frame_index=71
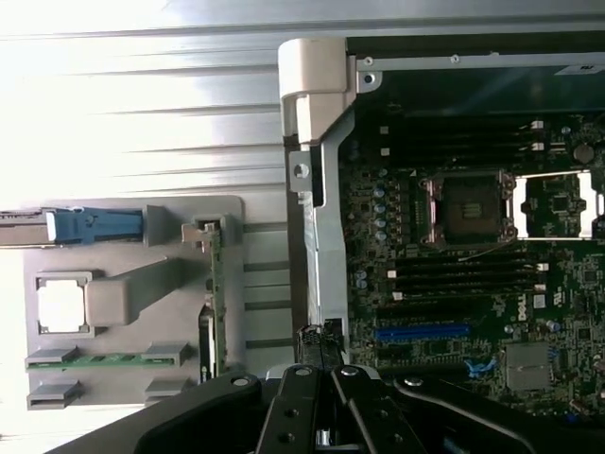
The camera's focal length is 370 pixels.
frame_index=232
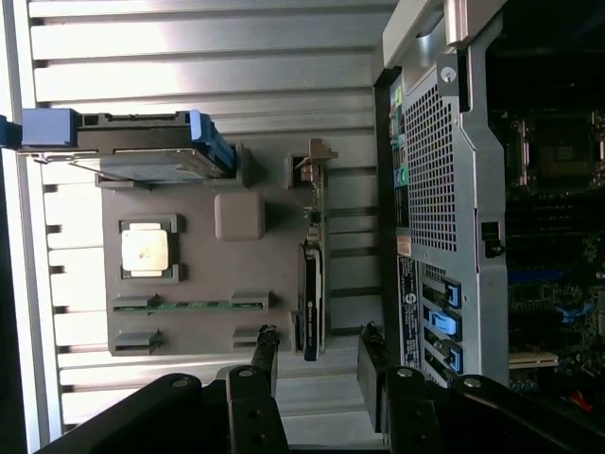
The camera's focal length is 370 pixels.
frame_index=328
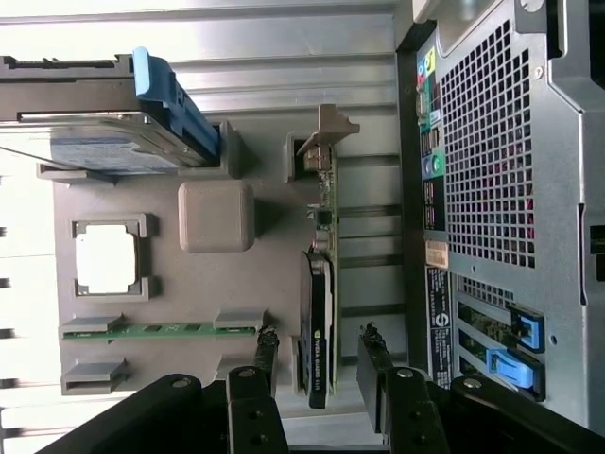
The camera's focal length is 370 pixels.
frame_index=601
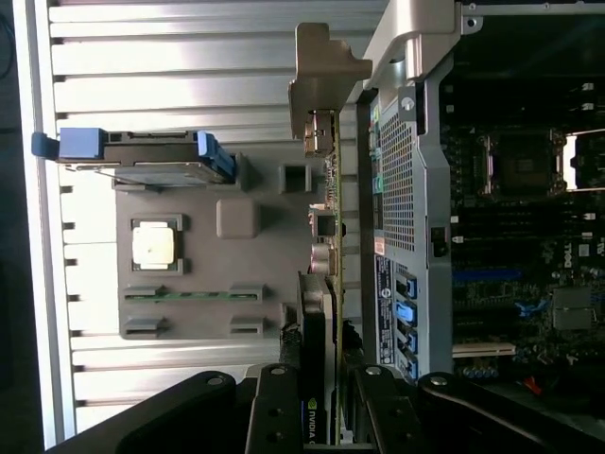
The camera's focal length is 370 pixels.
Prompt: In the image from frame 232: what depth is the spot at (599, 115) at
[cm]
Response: 35.1 centimeters.

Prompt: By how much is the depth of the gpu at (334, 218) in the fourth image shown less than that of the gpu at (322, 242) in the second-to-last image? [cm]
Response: 7.3 centimeters.

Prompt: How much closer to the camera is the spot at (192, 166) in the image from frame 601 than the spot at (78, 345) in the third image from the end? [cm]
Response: 9.9 centimeters.

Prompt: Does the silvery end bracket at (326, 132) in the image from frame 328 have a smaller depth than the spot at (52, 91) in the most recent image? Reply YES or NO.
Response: YES.

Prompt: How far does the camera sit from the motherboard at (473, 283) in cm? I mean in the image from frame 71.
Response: 36.4 centimeters.

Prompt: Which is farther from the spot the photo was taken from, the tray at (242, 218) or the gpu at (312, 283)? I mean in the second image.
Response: The gpu.

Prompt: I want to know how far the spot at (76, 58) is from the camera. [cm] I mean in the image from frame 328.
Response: 28.6 centimeters.

